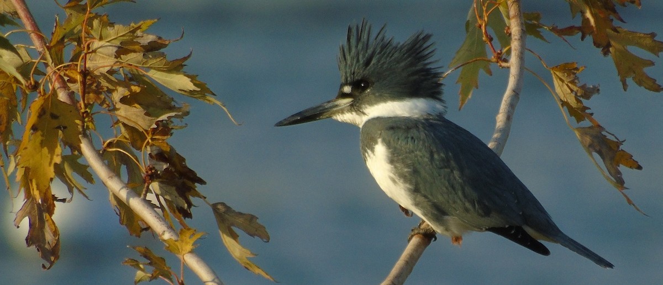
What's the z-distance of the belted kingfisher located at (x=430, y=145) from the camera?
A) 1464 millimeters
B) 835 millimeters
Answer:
B) 835 millimeters
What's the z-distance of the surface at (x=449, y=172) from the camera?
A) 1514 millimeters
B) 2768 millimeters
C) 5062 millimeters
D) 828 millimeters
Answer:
D) 828 millimeters
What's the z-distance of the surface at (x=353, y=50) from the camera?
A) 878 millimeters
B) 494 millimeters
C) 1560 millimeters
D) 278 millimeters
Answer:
A) 878 millimeters
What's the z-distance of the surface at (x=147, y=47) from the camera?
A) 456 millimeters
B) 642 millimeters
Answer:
B) 642 millimeters
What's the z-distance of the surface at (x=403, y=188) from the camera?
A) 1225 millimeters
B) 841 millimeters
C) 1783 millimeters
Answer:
B) 841 millimeters
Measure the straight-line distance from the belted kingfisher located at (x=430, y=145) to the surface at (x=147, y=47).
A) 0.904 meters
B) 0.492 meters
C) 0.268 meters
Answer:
C) 0.268 meters
